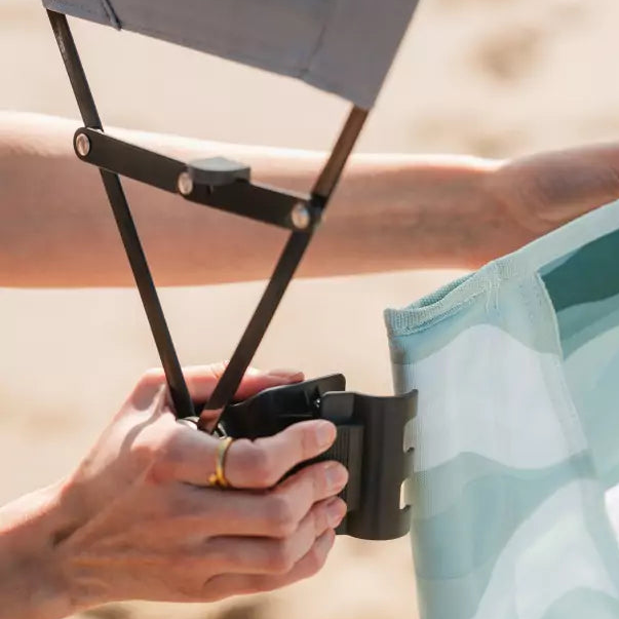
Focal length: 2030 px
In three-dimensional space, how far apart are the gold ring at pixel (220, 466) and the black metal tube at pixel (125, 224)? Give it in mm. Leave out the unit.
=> 110
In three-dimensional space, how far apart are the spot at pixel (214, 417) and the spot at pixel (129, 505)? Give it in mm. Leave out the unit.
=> 55
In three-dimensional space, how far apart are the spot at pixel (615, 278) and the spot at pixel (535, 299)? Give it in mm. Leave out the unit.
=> 65
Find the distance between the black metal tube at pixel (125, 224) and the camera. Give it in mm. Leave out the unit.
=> 828
